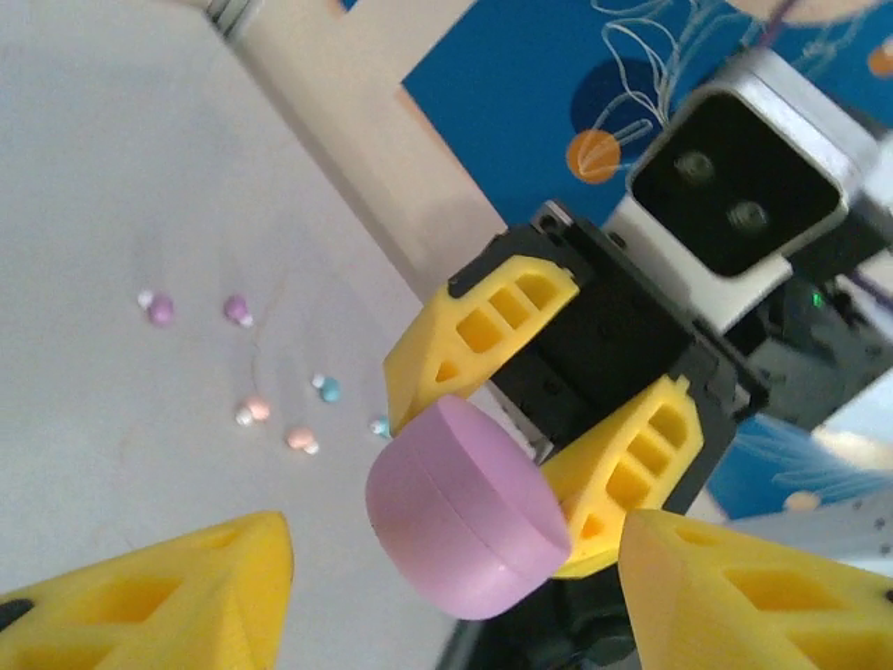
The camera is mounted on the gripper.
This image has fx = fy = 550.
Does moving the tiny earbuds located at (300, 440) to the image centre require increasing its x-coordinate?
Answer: yes
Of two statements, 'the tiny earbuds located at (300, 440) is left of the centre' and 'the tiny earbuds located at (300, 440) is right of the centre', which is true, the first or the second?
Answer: the first
